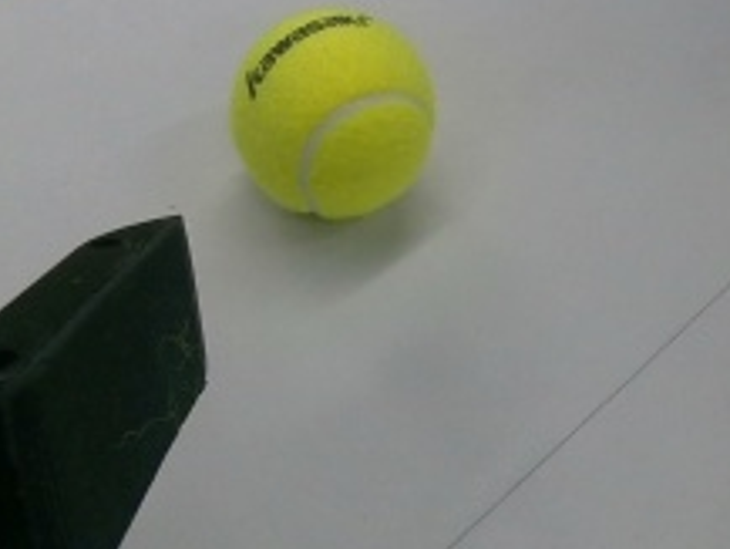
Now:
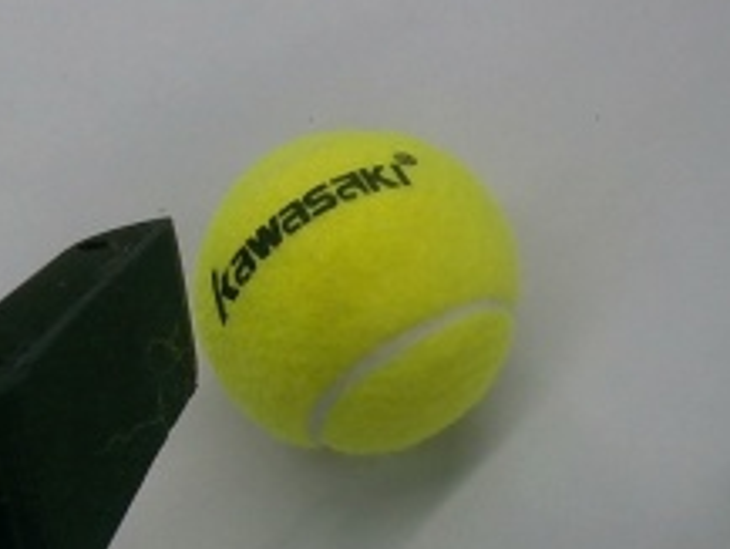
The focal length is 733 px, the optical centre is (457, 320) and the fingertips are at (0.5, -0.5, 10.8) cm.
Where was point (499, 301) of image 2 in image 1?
[421, 103]
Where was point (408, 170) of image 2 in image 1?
[367, 21]
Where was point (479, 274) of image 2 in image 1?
[408, 79]
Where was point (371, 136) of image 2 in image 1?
[343, 7]
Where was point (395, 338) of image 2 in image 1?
[356, 102]
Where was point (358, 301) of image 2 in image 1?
[335, 76]
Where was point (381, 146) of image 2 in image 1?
[350, 11]
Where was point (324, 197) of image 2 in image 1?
[317, 25]
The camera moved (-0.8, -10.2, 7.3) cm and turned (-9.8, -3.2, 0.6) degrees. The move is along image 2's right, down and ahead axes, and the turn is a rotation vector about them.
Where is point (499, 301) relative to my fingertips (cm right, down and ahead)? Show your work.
In image 1: (421, 103)
Lens distortion: small
Corrected for the turn = (421, 103) rotated by (9.8, 3.2, -0.6) degrees = (458, -42)
Disparity in y = -42 - 301 = -343 px
Pixels from centre = -42 - 320 = -362 px
Depth = (focal length * move down - pixels from centre * move ahead) / disparity = (733 * (-10.2) - (-362) * 7.3) / (-343) = (-7476.6 - (-2642.6)) / (-343) = -4834 / (-343) = 14.1 cm
Right of the camera = (x - centre x) * depth / focal length = (499 - 457) * 14.1 / 733 = 0.8 cm
Down from the camera = (y - centre y) * depth / focal length = (301 - 320) * 14.1 / 733 = -0.4 cm
From the fingertips = (right, down, depth) - fingertips = (0.8, -0.4, 14.1) - (0.5, -0.5, 10.8) = (0.3, 0.1, 3.3) cm
Would the fingertips close on that exact spot? no
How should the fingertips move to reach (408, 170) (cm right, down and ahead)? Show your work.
In image 1: (367, 21)
Lens distortion: small
Corrected for the turn = (367, 21) rotated by (9.8, 3.2, -0.6) degrees = (398, -135)
Disparity in y = -135 - 170 = -305 px
Pixels from centre = -135 - 320 = -455 px
Depth = (focal length * move down - pixels from centre * move ahead) / disparity = (733 * (-10.2) - (-455) * 7.3) / (-305) = (-7476.6 - (-3321.5)) / (-305) = -4155.1 / (-305) = 13.6 cm
Right of the camera = (x - centre x) * depth / focal length = (408 - 457) * 13.6 / 733 = -0.9 cm
Down from the camera = (y - centre y) * depth / focal length = (170 - 320) * 13.6 / 733 = -2.8 cm
From the fingertips = (right, down, depth) - fingertips = (-0.9, -2.8, 13.6) - (0.5, -0.5, 10.8) = (-1.4, -2.3, 2.8) cm
Would the fingertips close on that exact spot? no
